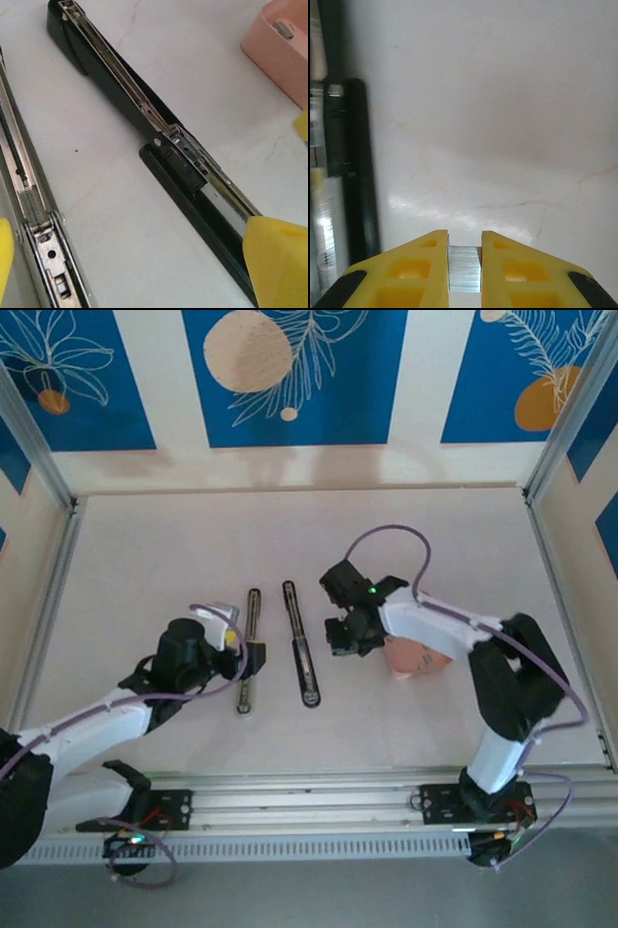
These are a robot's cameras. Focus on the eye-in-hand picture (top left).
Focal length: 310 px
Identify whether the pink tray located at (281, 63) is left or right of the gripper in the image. Right
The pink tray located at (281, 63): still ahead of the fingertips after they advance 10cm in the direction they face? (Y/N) Y
